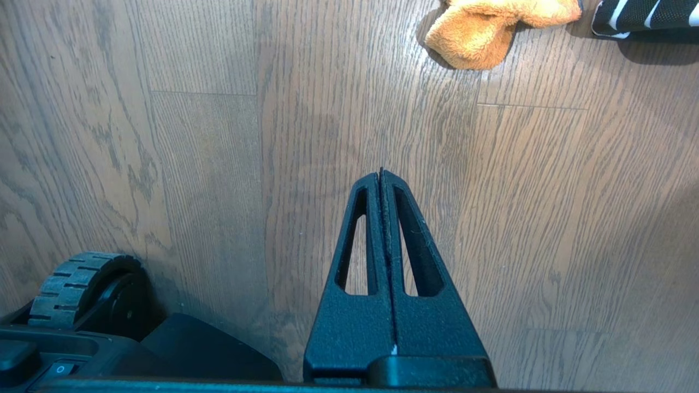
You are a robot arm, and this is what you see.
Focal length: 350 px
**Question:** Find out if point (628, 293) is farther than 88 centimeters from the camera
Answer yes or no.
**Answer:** No.

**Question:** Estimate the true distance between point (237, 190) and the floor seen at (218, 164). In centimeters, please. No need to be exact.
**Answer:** As the crow flies, point (237, 190) to the floor seen at (218, 164) is 4 centimeters.

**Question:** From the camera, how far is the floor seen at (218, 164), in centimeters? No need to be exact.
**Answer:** In camera coordinates, the floor seen at (218, 164) has a depth of 43 centimeters.

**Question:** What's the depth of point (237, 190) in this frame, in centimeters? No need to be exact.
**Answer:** The distance from the camera to point (237, 190) is 44 centimeters.

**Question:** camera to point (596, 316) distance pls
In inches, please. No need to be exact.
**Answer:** Point (596, 316) sits 19 inches from the camera.

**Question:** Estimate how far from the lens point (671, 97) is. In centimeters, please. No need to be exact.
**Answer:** In this image, the depth of point (671, 97) is roughly 38 centimeters.

